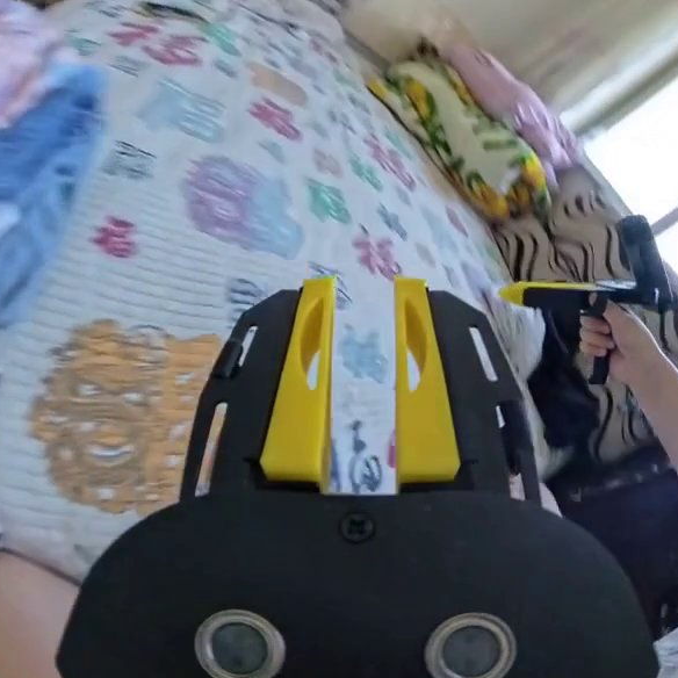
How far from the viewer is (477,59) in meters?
1.007

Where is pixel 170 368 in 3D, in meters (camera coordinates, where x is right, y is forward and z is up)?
(-0.146, 0.266, -0.030)

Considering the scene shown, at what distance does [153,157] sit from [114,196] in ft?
0.272

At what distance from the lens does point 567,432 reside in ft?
2.177

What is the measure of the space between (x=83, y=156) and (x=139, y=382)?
0.245m

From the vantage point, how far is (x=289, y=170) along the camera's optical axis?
18.41 inches

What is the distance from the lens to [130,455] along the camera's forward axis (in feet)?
0.713

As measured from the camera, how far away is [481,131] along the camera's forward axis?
0.937m

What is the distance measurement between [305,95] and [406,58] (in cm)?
124.6

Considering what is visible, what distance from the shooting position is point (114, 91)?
0.972 feet

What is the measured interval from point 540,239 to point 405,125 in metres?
0.677

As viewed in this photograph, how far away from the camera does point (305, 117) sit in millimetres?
581

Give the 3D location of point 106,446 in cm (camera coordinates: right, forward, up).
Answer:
(-17.2, 20.7, -8.7)

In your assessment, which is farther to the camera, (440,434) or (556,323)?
(556,323)

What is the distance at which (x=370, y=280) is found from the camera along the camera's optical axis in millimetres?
475

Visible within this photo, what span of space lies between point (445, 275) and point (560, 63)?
1633mm

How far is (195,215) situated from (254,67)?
1.642 ft

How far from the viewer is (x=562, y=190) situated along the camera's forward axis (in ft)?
3.469

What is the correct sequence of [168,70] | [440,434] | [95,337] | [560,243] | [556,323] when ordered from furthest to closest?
[560,243] → [556,323] → [168,70] → [95,337] → [440,434]

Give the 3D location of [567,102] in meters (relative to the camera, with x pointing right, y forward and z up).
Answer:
(1.129, 1.062, 1.117)

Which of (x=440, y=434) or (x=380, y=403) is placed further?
(x=380, y=403)

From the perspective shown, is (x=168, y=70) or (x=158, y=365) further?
(x=168, y=70)

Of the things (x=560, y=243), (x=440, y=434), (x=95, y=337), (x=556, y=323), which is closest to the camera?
(x=440, y=434)
